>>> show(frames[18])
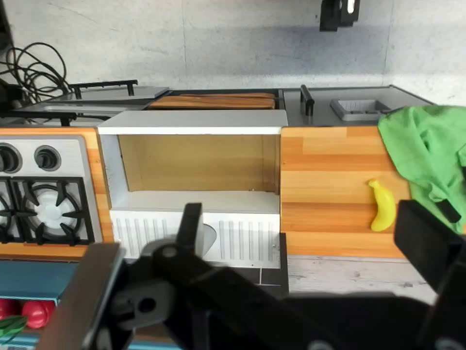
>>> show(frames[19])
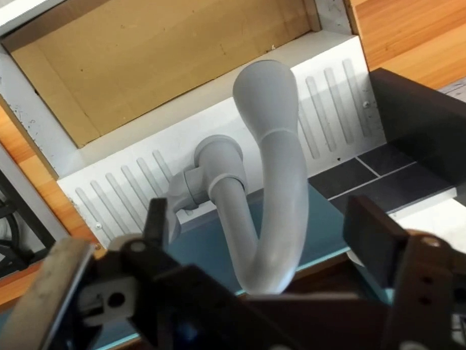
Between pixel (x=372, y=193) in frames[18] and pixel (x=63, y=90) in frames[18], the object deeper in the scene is pixel (x=63, y=90) in frames[18].
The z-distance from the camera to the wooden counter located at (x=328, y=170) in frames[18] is 23 inches.
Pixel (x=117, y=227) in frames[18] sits 28 inches from the camera.
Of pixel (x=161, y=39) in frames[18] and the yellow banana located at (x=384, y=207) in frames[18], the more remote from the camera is pixel (x=161, y=39) in frames[18].
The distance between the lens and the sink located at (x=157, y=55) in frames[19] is 17 inches.
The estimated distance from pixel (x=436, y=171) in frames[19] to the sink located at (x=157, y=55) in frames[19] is 12 inches.
